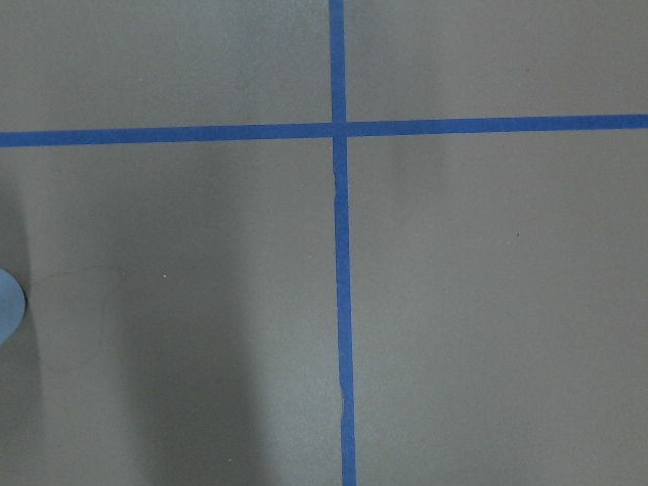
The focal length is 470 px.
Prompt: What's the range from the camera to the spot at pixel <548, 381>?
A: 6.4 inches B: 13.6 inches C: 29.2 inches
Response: B

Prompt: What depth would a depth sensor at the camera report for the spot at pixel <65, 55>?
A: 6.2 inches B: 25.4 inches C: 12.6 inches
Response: C

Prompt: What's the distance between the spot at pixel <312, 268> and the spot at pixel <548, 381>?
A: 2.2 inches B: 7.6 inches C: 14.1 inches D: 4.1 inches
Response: B

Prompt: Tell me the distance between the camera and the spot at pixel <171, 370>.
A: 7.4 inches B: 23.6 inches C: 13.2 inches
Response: C

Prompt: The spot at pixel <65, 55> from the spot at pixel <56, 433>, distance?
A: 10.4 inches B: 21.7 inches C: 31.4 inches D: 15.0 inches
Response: A

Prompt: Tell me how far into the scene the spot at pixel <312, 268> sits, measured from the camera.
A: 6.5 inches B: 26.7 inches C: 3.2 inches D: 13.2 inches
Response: D

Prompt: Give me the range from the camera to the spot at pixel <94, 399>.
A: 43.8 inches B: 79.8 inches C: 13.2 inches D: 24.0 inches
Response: C

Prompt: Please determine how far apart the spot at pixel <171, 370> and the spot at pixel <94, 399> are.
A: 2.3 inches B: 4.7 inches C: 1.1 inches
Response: A

